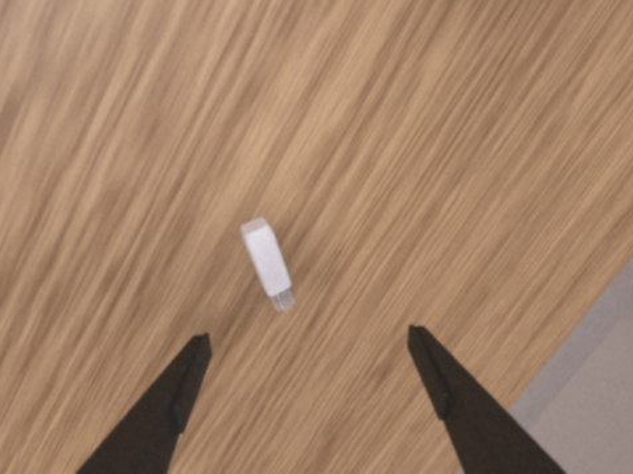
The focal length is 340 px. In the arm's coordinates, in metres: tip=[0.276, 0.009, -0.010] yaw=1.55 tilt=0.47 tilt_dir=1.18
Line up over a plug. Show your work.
Plug: at (268, 262)
Spot straight below the gripper: (271, 281)
Gap right in the picture ~ 0.000 m
Gap up in the picture ~ 0.012 m
Picture right, in the arm's axes = (cos(yaw), sin(yaw)) = (cos(1.55), sin(1.55)) = (0.021, 1.000)
Picture up, in the arm's axes = (-sin(yaw), cos(yaw)) = (-1.000, 0.021)
Move = gap right * picture right + gap up * picture up = 0.000 * (0.021, 1.000) + 0.012 * (-1.000, 0.021) = (-0.012, 0.000) m
Target = tip + move = (0.276, 0.009) + (-0.012, 0.000) = (0.264, 0.009) m
Length of the move = sqrt((-0.012)**2 + 0.000**2) = 0.012 m
Lined up already (within 0.02 m)? 0.012 < 0.02, so yes
